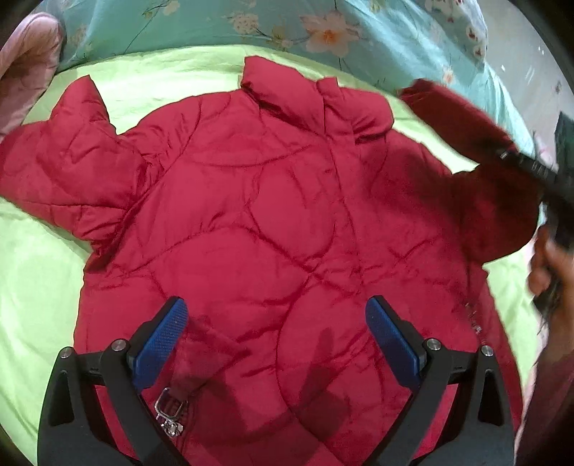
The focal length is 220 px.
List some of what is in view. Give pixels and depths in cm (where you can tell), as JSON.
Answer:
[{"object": "collar", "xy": [287, 93], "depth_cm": 25.5}, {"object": "red quilted jacket", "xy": [258, 222], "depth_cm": 18.7}, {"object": "green sheet", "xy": [32, 272]}]

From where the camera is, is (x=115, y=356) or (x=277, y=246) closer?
(x=115, y=356)

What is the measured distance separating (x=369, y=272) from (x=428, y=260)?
3.48 inches

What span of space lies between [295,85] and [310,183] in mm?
162

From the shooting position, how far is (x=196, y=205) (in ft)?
0.588

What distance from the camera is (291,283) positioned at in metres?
0.170

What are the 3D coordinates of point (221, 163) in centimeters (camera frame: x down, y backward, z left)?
(-7.0, -20.7, 5.5)

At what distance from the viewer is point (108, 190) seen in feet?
0.453

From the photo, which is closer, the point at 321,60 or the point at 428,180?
the point at 428,180

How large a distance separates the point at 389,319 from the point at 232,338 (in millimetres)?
104

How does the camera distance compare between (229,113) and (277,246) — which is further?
(229,113)

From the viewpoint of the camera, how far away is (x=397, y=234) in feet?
0.759

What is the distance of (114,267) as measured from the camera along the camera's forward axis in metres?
0.148

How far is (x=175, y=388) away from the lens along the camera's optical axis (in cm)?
11.6

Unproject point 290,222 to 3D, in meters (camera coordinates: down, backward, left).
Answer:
(-0.011, -0.195, -0.012)

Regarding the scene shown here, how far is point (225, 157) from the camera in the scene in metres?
0.212

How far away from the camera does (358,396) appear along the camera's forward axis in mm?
138

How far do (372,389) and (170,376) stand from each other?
162mm
